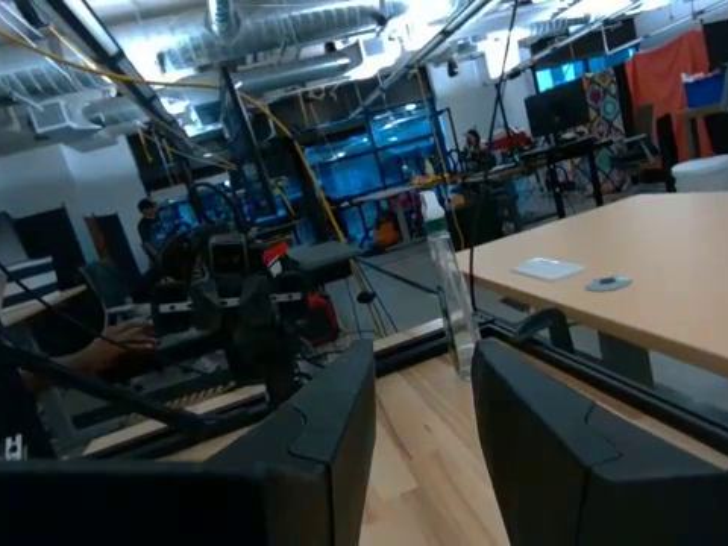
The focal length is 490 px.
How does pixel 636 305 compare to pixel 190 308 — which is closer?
pixel 190 308

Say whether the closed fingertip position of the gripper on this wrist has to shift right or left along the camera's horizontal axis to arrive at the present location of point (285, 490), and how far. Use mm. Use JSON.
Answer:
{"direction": "left", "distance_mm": 21}

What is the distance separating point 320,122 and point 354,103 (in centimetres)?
44.3

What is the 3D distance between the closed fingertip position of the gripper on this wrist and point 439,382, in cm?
63.6

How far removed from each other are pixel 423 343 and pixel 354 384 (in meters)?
0.790

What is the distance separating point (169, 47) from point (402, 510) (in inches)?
174.57

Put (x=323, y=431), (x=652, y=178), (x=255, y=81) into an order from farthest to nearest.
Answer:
(x=255, y=81)
(x=652, y=178)
(x=323, y=431)

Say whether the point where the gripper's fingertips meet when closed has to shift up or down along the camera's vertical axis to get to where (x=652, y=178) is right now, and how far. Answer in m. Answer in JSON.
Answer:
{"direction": "up", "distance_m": 0.804}

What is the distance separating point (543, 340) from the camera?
0.736 metres

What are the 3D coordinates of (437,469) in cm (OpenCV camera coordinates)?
(7.9, 21.1, 52.4)

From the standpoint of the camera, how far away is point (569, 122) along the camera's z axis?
13.172 feet

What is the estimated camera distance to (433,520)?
454 millimetres

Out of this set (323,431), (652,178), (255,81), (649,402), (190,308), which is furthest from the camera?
(255,81)

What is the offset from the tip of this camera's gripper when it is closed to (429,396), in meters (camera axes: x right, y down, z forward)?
(0.079, 0.154, 0.578)

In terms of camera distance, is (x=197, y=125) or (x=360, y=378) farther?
(x=197, y=125)

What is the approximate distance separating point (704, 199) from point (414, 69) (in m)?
4.844

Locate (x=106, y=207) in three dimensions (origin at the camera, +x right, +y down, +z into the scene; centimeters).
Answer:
(-264.1, -67.8, 509.9)

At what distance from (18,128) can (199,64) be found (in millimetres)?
1740

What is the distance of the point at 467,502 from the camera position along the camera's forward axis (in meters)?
0.463

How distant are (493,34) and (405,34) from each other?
1.055 m

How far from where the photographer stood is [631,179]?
418.6 centimetres

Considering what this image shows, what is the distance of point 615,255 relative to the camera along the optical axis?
99.5 centimetres

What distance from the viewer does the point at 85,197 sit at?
5029mm

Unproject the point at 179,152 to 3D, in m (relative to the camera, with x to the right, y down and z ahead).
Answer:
(-1.926, -1.261, 5.186)

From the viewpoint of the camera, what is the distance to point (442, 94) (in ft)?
18.414

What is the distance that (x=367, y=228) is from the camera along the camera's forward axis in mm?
5513
